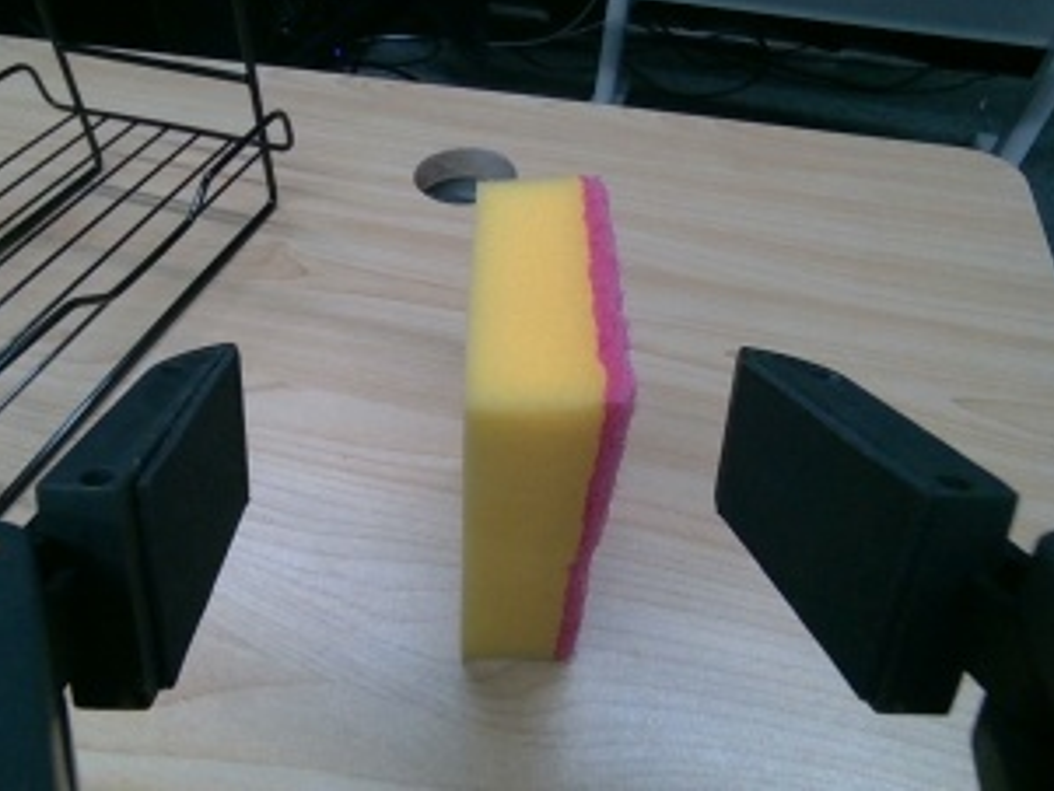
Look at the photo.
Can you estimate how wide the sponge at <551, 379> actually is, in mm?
28 millimeters.

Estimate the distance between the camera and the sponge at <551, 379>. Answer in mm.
133 millimeters.

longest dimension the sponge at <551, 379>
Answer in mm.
122 millimeters.

